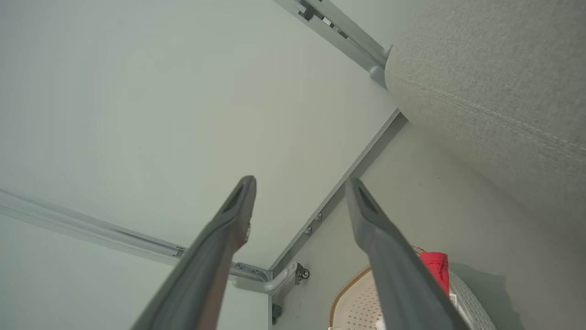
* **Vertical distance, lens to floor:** 54 centimetres
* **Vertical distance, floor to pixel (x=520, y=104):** 33 centimetres
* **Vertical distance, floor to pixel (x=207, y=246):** 53 centimetres
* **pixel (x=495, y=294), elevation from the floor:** 0 centimetres
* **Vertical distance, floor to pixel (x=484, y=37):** 35 centimetres
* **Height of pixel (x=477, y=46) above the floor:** 35 centimetres
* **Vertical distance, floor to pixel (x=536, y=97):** 34 centimetres
